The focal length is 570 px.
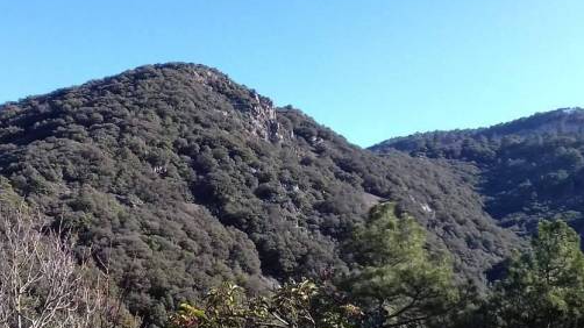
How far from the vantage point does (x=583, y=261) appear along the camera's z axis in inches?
544

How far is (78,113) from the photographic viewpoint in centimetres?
4882

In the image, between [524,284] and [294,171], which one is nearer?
[524,284]

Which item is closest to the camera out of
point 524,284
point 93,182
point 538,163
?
point 524,284

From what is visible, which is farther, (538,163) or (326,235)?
(538,163)

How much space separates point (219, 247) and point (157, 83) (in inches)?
1329

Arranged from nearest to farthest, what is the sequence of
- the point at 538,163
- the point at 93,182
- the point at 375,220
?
the point at 375,220
the point at 93,182
the point at 538,163

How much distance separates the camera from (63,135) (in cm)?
4237

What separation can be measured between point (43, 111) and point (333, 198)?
1048 inches

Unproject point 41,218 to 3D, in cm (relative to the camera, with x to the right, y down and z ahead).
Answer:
(-329, 71, 741)

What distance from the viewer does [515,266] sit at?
1430 cm

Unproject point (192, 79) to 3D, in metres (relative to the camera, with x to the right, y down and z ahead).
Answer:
(-11.53, -9.65, 66.95)

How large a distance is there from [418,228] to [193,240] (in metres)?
16.8

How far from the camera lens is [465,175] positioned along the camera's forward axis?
262ft

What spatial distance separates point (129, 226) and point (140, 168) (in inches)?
440

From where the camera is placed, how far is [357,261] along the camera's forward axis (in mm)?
17703

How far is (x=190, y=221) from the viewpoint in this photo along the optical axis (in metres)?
34.5

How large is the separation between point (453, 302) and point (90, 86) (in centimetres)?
5532

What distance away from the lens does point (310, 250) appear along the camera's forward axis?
36.0m

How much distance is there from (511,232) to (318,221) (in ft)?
85.8

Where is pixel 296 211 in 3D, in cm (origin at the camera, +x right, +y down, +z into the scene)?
(30, 364, 4358)

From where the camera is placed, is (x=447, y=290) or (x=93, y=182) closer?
(x=447, y=290)

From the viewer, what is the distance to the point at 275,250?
3501cm
